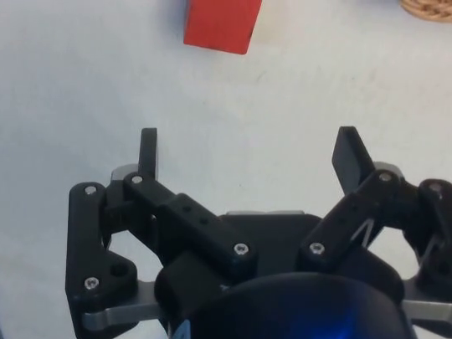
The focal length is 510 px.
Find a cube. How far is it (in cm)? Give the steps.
Position in the image: (223, 24)
Endpoints: (186, 19), (253, 27)
Size in pixels = sqrt((253 - 186)**2 + (27 - 19)**2) = 67 px
Physical size ~ 4.9 cm
Depth = focal length * physical size / size in pixels = 510 * 4.9 / 67 = 37.3 cm
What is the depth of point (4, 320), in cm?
71.0
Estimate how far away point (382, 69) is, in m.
0.453
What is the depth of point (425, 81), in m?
0.461
